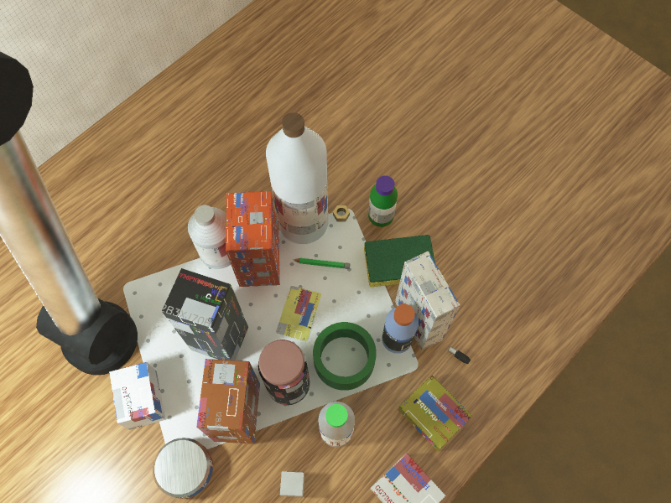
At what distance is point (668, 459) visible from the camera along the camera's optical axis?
1.71 m

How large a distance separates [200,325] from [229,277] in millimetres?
246

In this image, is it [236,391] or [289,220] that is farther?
[289,220]

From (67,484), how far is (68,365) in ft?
0.61

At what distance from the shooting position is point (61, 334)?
1003 mm

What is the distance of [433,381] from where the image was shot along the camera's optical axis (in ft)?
3.53

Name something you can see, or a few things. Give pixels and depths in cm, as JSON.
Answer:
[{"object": "bottle", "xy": [399, 329], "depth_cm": 102.2}]

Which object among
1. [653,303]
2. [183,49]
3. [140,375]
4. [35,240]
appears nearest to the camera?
[35,240]

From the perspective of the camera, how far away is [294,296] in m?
1.16

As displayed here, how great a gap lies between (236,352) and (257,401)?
0.09 meters

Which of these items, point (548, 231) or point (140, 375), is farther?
point (548, 231)

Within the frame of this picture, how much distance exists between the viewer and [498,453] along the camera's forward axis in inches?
67.54

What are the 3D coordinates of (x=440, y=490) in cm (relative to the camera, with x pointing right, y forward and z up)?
(15.5, 101.5, -35.2)

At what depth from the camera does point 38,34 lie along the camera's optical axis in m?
1.06

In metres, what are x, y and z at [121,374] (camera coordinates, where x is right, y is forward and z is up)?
(-0.323, 1.043, -0.185)

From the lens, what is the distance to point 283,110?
4.279 ft

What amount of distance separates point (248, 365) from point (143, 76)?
648mm

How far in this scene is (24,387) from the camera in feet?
3.61
